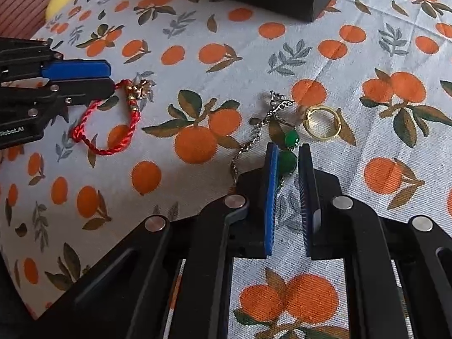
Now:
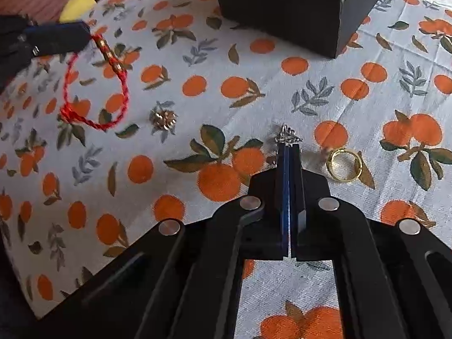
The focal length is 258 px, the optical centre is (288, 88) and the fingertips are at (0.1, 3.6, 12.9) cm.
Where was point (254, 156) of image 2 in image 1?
[230, 117]
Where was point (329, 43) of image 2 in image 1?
[305, 5]
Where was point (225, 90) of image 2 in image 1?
[203, 56]
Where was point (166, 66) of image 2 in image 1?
[147, 40]
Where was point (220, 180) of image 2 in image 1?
[197, 142]
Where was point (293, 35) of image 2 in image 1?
[269, 1]
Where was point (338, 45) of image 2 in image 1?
[314, 8]
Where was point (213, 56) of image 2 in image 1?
[192, 26]
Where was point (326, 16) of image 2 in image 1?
out of view
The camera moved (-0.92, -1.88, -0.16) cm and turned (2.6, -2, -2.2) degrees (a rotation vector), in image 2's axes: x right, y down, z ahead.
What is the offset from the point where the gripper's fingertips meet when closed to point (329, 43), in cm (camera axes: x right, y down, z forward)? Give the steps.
In image 1: (305, 5)
Lens distortion: small
Corrected for the turn = (305, 5) rotated by (-2.6, 2, 2.2) degrees = (317, 18)
Disparity in y = 18 - 43 = -25 px
Pixels from centre = 18 - 88 = -70 px
Depth = (focal length * move down - pixels from centre * move ahead) / disparity = (258 * (-1.88) - (-70) * (-0.16)) / (-25) = (-485.04 - 11.2) / (-25) = -496.24 / (-25) = 19.8 cm
Right of the camera = (x - centre x) * depth / focal length = (329 - 288) * 19.8 / 258 = 3.1 cm
Down from the camera = (y - centre y) * depth / focal length = (43 - 88) * 19.8 / 258 = -3.5 cm
Offset = (right, down, depth) - fingertips = (3.1, -3.5, 19.8) - (0.1, 3.6, 12.9) = (3.0, -7.1, 6.9) cm
Between the fingers? no
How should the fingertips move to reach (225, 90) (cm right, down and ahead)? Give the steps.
In image 1: (203, 56)
Lens distortion: small
Corrected for the turn = (203, 56) rotated by (-2.6, 2, 2.2) degrees = (214, 65)
Disparity in y = 65 - 90 = -25 px
Pixels from centre = 65 - 88 = -23 px
Depth = (focal length * move down - pixels from centre * move ahead) / disparity = (258 * (-1.88) - (-23) * (-0.16)) / (-25) = (-485.04 - 3.68) / (-25) = -488.72 / (-25) = 19.5 cm
Right of the camera = (x - centre x) * depth / focal length = (225 - 288) * 19.5 / 258 = -4.8 cm
Down from the camera = (y - centre y) * depth / focal length = (90 - 88) * 19.5 / 258 = 0.2 cm
Offset = (right, down, depth) - fingertips = (-4.8, 0.2, 19.5) - (0.1, 3.6, 12.9) = (-4.9, -3.4, 6.6) cm
Between the fingers? no
